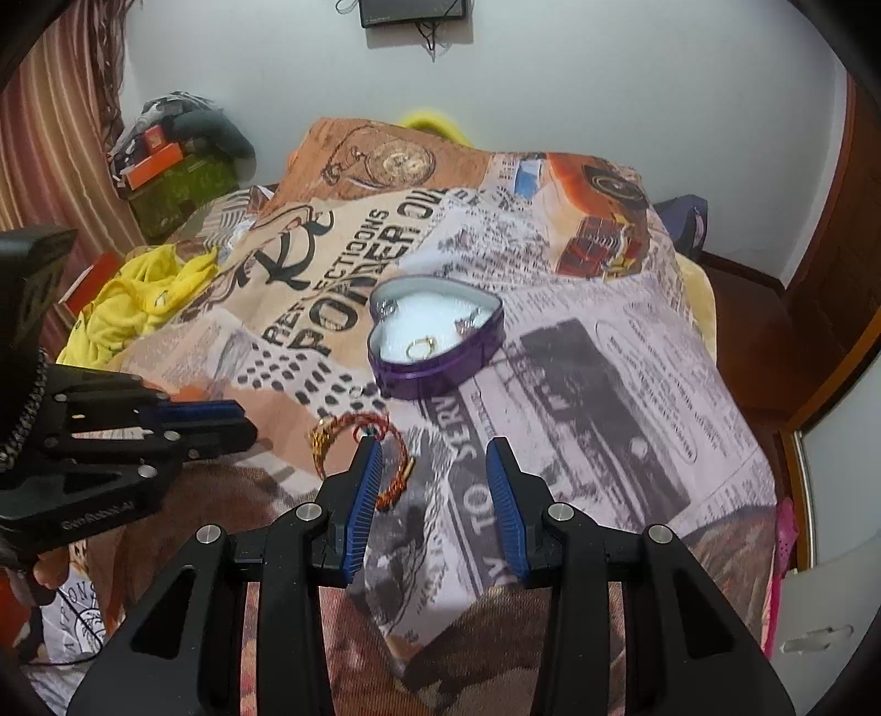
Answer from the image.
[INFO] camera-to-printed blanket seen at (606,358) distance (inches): 8.9
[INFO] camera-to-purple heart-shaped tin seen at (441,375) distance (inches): 8.4
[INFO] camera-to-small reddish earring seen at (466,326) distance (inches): 8.9
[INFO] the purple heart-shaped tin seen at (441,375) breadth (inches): 3.6
